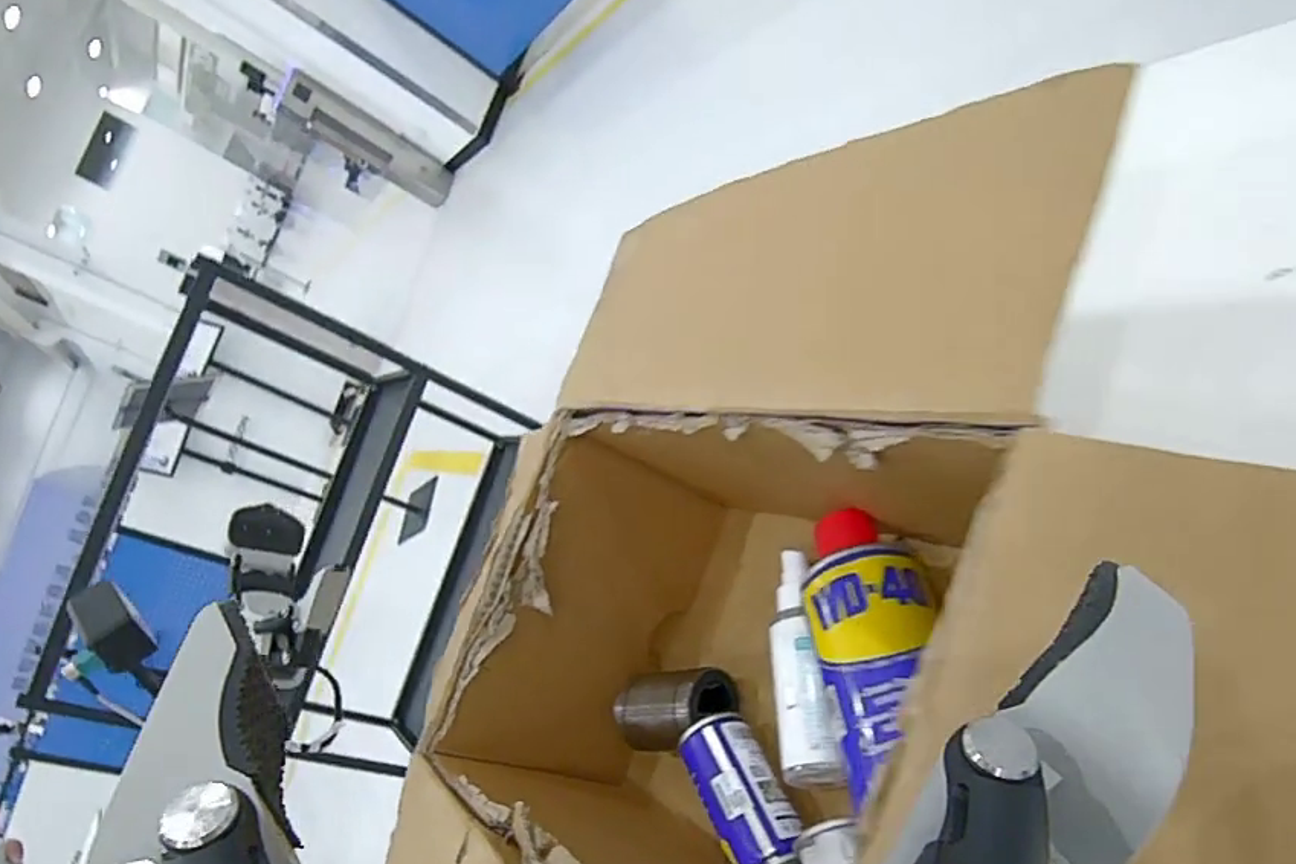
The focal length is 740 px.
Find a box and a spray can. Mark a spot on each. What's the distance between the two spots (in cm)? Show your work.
Box: pixel (832, 330), depth: about 29.1 cm
Spray can: pixel (757, 828), depth: about 38.7 cm
Offset in the image plane: about 23.9 cm
Depth offset = 38.7 - 29.1 = 9.6 cm
Total distance = sqrt(offset in the image plane^2 + depth offset^2) = sqrt(23.9^2 + 9.6^2) = 25.8 cm
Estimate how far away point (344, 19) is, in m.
3.818
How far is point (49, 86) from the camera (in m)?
4.680
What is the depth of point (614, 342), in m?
0.436
